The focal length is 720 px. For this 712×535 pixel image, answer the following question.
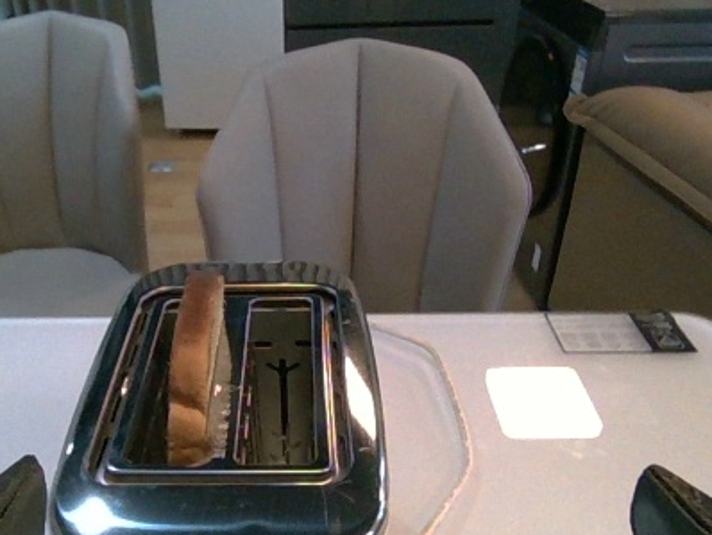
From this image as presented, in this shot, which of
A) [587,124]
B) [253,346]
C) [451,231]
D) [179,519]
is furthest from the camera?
[587,124]

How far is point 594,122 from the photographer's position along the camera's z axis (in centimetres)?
177.6

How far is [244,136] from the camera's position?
1081mm

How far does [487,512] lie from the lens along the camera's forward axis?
541 mm

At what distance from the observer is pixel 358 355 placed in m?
0.391

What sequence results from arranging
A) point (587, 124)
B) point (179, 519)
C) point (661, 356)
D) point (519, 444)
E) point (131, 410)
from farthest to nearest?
point (587, 124)
point (661, 356)
point (519, 444)
point (131, 410)
point (179, 519)

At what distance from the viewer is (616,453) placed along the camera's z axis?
2.007 ft

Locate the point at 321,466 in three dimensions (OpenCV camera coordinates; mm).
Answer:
(-16, 89, 313)

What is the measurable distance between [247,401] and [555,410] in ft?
1.249

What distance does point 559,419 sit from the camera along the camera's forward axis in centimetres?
64.2

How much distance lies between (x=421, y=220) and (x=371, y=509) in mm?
901

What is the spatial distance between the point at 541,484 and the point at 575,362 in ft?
0.590

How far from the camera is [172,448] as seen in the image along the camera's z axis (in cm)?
32.3

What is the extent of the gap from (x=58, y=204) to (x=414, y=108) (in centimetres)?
79.1

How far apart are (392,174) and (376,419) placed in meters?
0.842

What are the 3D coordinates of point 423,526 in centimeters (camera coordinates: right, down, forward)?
(5.0, 19.3, 52.2)

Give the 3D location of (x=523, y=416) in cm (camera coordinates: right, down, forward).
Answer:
(14.8, 13.3, 64.3)

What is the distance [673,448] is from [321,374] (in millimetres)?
392

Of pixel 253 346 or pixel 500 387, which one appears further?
pixel 500 387

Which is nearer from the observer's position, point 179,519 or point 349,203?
point 179,519

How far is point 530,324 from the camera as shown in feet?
2.535

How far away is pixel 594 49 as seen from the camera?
187.0cm

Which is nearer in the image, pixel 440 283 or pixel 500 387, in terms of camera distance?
pixel 500 387
